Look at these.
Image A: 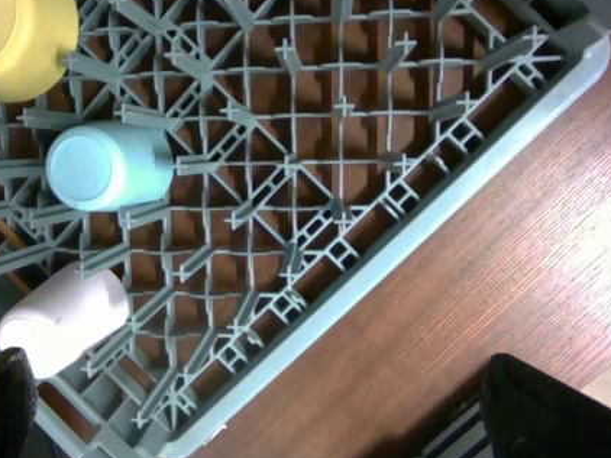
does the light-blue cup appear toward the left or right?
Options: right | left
left
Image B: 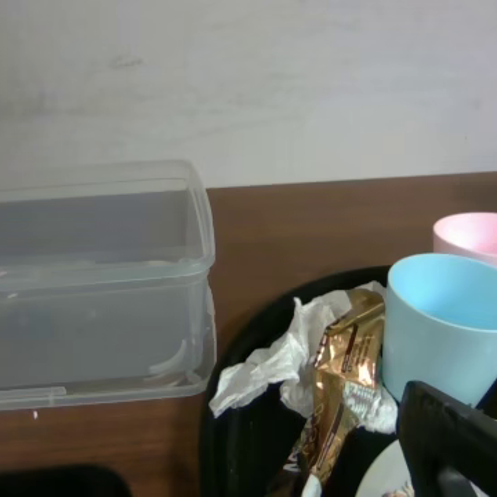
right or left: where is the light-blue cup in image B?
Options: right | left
right
